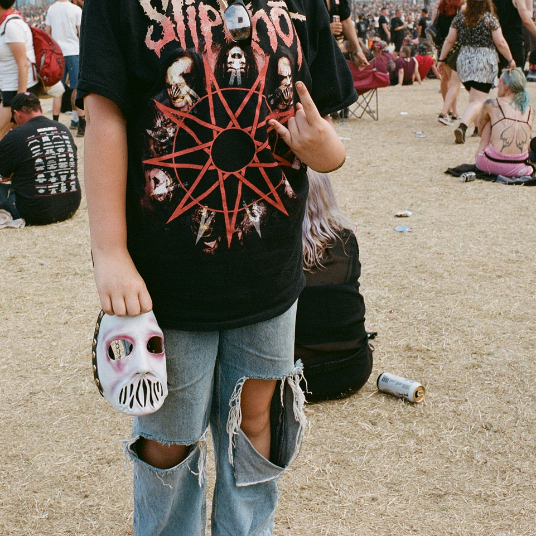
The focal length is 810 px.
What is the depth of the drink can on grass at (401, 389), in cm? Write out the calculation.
Endpoints: (377, 378), (424, 395)
Real size ≈ 20.7 cm
Size in the image = √((424 − 377)² + (395 − 378)²) = 50 px
Distance = focal length × real size / size in the image = 810 × 20.7 / 50 = 335.3 cm
